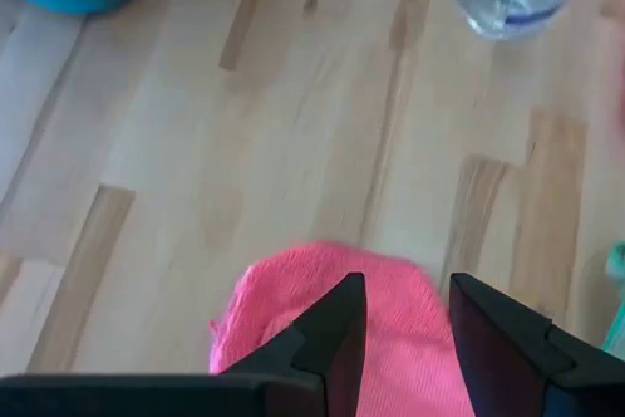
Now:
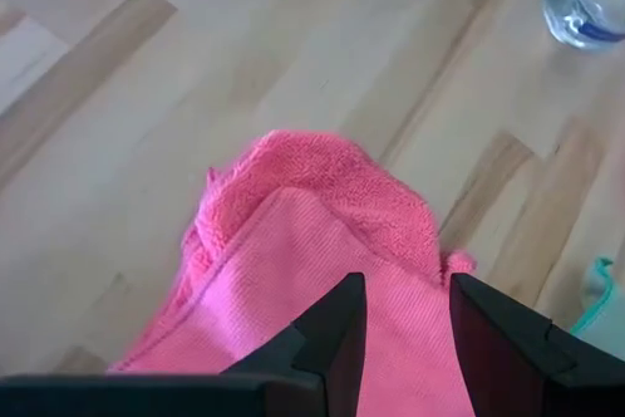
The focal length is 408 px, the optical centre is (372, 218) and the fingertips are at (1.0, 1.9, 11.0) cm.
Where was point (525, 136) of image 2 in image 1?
[494, 151]
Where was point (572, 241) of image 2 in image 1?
[583, 236]
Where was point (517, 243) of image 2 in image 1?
[525, 262]
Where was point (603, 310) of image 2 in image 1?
out of view
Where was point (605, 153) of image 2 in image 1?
[586, 127]
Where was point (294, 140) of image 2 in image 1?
[271, 266]
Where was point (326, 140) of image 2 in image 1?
[300, 252]
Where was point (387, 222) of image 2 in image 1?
[384, 303]
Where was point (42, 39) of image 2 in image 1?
[42, 273]
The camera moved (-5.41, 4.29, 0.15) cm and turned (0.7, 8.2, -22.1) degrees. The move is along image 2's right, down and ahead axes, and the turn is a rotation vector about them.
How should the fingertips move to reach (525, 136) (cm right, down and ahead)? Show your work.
In image 1: (494, 151)
Lens distortion: small
Corrected for the turn = (494, 151) rotated by (-0.7, -8.2, 22.1) degrees = (448, 196)
Parallax in x = 448 - 525 = -77 px
Pixels from centre = 448 - 372 = 76 px
Depth = (focal length * move right - pixels from centre * move ahead) / parallax = (408 * (-5.41) - 76 * 0.15) / (-77) = (-2207.28 - 11.4) / (-77) = -2218.68 / (-77) = 28.8 cm
Right of the camera = (x - centre x) * depth / focal length = (525 - 372) * 28.8 / 408 = 10.8 cm
Down from the camera = (y - centre y) * depth / focal length = (136 - 218) * 28.8 / 408 = -5.8 cm
From the fingertips = (right, down, depth) - fingertips = (10.8, -5.8, 28.8) - (1.0, 1.9, 11.0) = (9.8, -7.7, 17.8) cm
Between the fingers? no
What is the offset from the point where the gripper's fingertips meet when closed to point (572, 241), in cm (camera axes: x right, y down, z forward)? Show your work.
In image 1: (583, 236)
Lens distortion: small
Corrected for the turn = (583, 236) rotated by (-0.7, -8.2, 22.1) degrees = (494, 303)
Parallax in x = 494 - 572 = -78 px
Pixels from centre = 494 - 372 = 122 px
Depth = (focal length * move right - pixels from centre * move ahead) / parallax = (408 * (-5.41) - 122 * 0.15) / (-78) = (-2207.28 - 18.3) / (-78) = -2225.58 / (-78) = 28.5 cm
Right of the camera ≈ 14.2 cm
Down from the camera ≈ 1.6 cm
From the fingertips = (right, down, depth) - fingertips = (14.2, 1.6, 28.5) - (1.0, 1.9, 11.0) = (13.2, -0.3, 17.5) cm
Between the fingers? no
